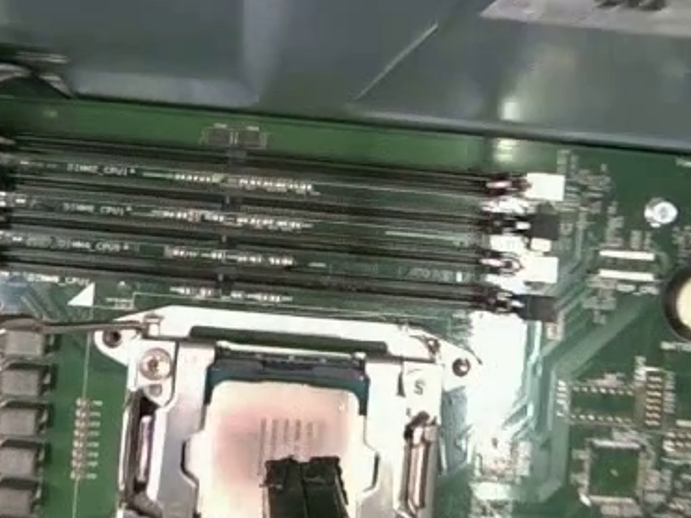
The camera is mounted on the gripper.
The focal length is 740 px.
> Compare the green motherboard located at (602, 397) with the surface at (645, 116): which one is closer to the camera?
the surface at (645, 116)
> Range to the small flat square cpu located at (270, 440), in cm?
around 19.4 centimetres
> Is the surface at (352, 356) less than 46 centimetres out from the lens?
yes
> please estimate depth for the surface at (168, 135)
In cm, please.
around 19.2 centimetres
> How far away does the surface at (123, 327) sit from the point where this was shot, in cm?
around 19.0 centimetres
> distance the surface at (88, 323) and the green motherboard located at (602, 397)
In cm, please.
around 14.1 centimetres
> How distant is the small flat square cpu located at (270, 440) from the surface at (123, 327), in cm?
around 4.8 centimetres
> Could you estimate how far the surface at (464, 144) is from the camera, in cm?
around 20.3 centimetres
